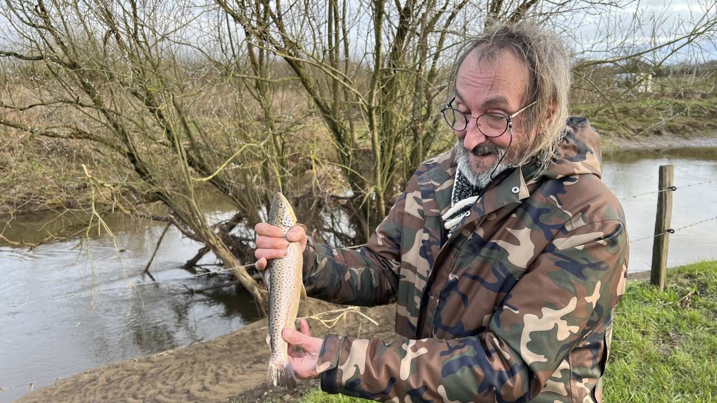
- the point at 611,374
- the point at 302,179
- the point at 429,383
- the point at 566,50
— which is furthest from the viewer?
the point at 302,179

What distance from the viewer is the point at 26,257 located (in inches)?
439

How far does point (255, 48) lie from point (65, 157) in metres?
3.11

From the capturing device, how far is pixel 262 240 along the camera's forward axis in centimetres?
224

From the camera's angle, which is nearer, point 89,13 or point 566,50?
point 566,50

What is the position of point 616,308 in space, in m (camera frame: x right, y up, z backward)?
(2.76, -1.14, -5.61)

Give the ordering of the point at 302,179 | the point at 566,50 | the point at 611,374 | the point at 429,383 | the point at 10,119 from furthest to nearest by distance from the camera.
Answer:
1. the point at 302,179
2. the point at 10,119
3. the point at 611,374
4. the point at 566,50
5. the point at 429,383

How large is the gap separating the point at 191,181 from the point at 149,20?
7.26 ft

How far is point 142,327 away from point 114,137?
10.6 feet

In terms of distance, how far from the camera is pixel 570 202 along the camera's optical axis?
1.77 metres

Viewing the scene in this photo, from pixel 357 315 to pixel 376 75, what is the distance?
3.60 meters

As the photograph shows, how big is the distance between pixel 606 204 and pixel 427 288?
73cm

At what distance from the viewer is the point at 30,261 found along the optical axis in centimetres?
1098

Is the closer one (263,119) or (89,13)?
(89,13)

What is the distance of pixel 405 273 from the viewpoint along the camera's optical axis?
7.29 ft

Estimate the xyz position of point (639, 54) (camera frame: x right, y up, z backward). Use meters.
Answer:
(4.06, 2.12, -7.56)

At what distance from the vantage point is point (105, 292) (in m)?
9.76

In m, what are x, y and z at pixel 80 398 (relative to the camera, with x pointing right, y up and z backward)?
(-3.25, -2.30, -6.13)

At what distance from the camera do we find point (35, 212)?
14094 mm

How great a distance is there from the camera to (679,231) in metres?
11.3

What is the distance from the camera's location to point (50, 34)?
695 centimetres

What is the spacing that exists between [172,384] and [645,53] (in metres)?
7.87
